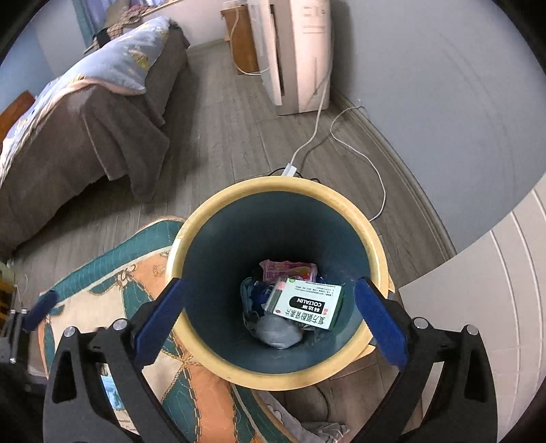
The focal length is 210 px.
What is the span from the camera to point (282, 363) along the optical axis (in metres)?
0.205

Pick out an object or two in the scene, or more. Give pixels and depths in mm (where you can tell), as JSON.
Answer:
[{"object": "green-and-white medicine box", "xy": [307, 303], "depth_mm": 314}, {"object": "white panel", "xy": [478, 307]}, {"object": "bed", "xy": [68, 112]}, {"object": "pink wrapper", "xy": [290, 269], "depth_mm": 418}, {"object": "white appliance", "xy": [297, 51], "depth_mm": 551}, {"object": "crumpled clear plastic bag", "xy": [276, 332]}]

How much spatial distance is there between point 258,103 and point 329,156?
481 millimetres

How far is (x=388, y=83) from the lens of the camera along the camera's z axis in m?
0.434

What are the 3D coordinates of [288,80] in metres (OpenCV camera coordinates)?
(0.068, -0.536, 0.656)

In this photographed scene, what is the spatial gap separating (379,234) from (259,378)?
1.514 feet

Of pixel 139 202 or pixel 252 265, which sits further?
pixel 139 202

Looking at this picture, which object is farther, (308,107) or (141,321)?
(308,107)

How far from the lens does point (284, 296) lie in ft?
1.136

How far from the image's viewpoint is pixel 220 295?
1.034ft

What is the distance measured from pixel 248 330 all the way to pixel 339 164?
54.4 centimetres

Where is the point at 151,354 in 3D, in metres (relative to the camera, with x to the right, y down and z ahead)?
(-0.048, 0.053, 0.062)

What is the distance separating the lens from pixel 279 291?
13.84 inches

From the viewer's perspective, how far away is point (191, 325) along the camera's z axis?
7.81 inches

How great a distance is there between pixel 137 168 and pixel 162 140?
0.505 feet

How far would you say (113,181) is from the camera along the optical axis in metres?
0.744

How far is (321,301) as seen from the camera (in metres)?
0.305

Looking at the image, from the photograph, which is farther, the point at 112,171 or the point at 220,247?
the point at 112,171
